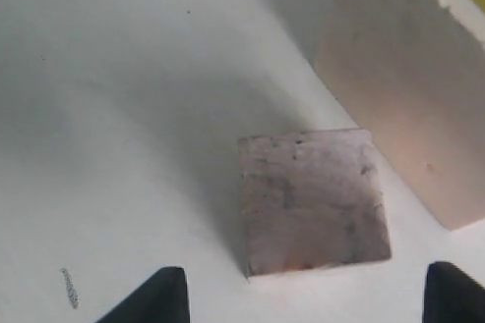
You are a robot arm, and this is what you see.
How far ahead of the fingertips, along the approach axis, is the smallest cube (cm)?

Around 1.9 centimeters.

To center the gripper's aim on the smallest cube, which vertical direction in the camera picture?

Up.

